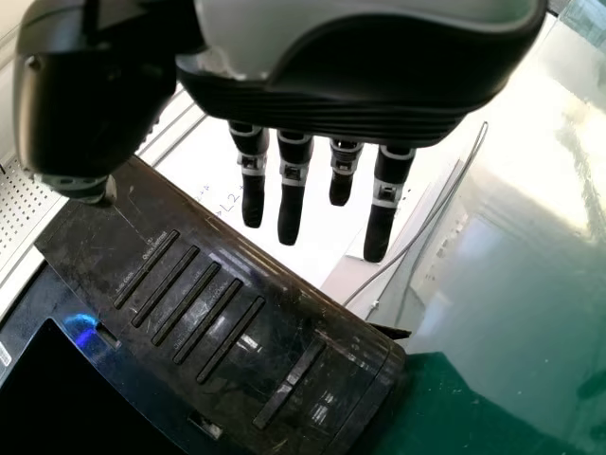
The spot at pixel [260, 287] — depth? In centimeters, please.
21.0cm

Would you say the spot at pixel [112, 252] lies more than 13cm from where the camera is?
yes

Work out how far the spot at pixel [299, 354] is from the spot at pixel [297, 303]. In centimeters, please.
3.1cm

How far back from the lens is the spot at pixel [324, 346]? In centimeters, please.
19.6cm

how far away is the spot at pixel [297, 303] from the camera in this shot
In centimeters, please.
20.7cm

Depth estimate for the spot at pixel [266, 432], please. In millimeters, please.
171mm

